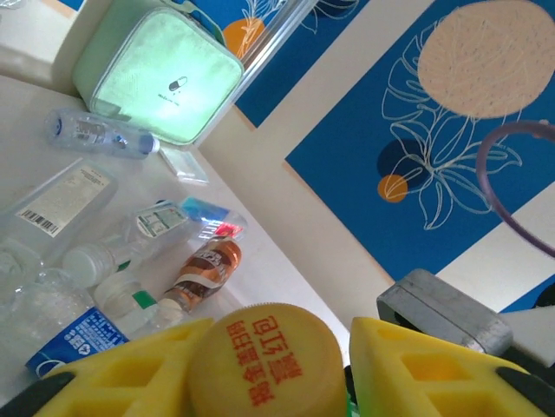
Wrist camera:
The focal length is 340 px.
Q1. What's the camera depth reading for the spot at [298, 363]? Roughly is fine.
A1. about 7 cm

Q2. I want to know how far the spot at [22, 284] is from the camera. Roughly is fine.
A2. about 26 cm

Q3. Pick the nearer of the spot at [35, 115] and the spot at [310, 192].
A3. the spot at [35, 115]

